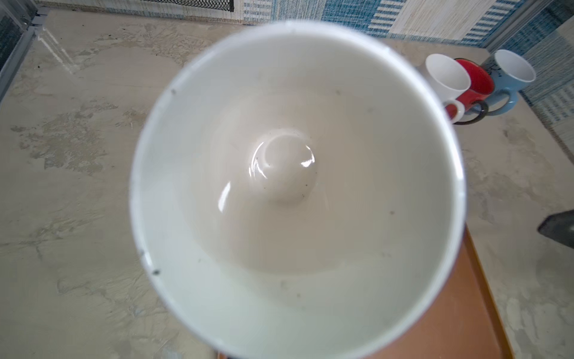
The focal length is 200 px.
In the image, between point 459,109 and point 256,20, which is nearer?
point 459,109

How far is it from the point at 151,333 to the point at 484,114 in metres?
0.596

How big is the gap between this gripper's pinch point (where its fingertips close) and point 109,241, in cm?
26.5

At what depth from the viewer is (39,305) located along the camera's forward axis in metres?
0.221

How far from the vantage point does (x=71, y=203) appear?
0.265 metres

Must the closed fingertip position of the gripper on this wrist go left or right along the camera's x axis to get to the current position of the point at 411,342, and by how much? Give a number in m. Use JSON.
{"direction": "right", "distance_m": 0.177}

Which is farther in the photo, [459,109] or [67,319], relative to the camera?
[459,109]

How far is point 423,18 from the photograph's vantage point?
0.549m

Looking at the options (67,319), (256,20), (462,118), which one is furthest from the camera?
(256,20)

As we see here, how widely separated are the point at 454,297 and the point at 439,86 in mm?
303

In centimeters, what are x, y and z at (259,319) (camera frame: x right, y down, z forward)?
(-0.5, 4.6, 6.7)

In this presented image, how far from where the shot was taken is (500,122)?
0.476m

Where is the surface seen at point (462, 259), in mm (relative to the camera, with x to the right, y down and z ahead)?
(294, 128, 316)

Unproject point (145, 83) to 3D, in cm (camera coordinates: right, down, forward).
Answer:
(-23.3, -14.9, 36.0)

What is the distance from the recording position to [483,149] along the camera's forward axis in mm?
430

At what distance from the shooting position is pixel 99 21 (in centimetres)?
40.5

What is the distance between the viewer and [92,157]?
29.4cm

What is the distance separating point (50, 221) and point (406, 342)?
0.476 metres

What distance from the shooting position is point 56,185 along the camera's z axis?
271 mm

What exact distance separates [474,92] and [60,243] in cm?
66.7

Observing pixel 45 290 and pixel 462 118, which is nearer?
pixel 45 290

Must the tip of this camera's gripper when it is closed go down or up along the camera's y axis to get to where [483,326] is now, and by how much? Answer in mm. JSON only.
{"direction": "down", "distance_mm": 149}

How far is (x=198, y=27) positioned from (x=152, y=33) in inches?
3.71

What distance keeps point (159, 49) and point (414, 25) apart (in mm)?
660

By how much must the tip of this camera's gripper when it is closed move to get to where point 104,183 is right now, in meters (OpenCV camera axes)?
(-0.238, -0.037, 0.188)

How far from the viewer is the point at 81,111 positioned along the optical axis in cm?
32.0

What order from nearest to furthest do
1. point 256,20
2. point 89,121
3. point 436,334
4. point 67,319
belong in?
point 67,319
point 436,334
point 89,121
point 256,20
